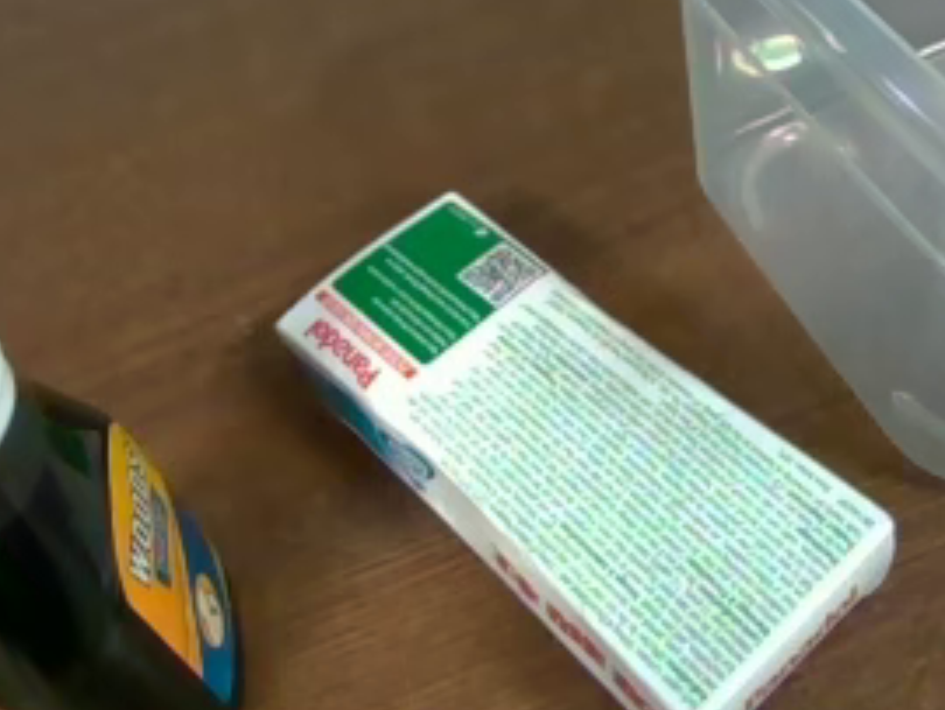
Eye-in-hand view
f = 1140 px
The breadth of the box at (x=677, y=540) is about 5.1 cm.
